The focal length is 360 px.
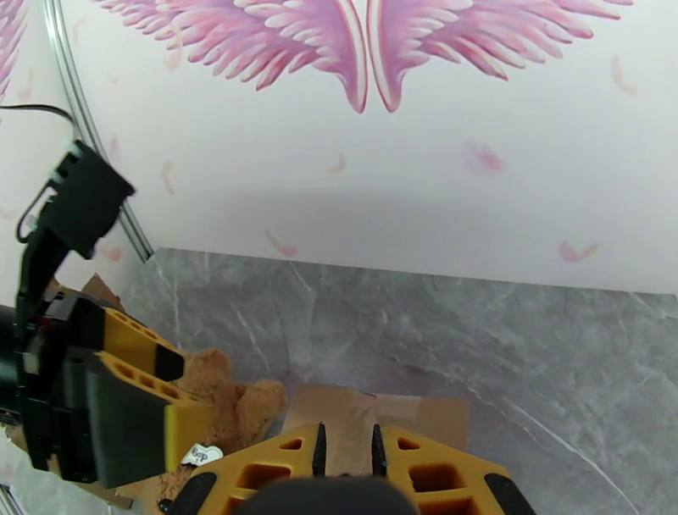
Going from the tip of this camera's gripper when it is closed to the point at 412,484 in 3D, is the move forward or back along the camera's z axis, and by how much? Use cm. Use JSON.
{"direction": "back", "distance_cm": 2.8}

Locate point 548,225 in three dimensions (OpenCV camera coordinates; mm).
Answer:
(279, -45, 439)

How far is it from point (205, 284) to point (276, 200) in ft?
0.72

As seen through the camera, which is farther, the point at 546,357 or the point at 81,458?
the point at 546,357

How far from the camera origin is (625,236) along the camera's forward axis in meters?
0.40

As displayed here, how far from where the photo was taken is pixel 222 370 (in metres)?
0.32

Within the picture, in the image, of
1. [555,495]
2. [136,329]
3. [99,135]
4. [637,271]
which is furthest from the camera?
[99,135]

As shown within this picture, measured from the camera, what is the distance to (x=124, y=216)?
68.6cm

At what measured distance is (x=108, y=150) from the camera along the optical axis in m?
0.60

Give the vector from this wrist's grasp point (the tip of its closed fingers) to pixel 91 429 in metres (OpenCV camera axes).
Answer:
(-0.103, 0.018, 0.007)

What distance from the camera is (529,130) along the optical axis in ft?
1.21

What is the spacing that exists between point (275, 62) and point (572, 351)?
21.94 inches

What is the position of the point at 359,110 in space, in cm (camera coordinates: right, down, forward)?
(1.4, -18.6, 42.6)

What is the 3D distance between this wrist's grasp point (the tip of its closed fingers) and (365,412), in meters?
0.15

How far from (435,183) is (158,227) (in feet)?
1.94

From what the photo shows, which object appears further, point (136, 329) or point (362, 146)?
point (362, 146)

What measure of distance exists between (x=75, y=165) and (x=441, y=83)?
37.8 centimetres

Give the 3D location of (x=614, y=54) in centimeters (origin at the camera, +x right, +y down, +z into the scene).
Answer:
(30.5, -23.4, 26.0)

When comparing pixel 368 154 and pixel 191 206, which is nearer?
pixel 368 154

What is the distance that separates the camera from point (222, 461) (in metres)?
0.07

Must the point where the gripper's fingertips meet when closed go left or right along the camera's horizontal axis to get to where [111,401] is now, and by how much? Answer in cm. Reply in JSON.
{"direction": "left", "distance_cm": 9.2}

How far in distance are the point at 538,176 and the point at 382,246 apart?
0.856 feet

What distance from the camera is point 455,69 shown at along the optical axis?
1.159 ft

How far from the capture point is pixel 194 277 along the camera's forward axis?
2.138 feet

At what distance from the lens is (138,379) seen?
124 millimetres

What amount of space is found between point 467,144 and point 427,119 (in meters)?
0.06

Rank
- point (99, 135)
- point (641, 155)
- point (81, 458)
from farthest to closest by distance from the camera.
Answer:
point (99, 135), point (641, 155), point (81, 458)
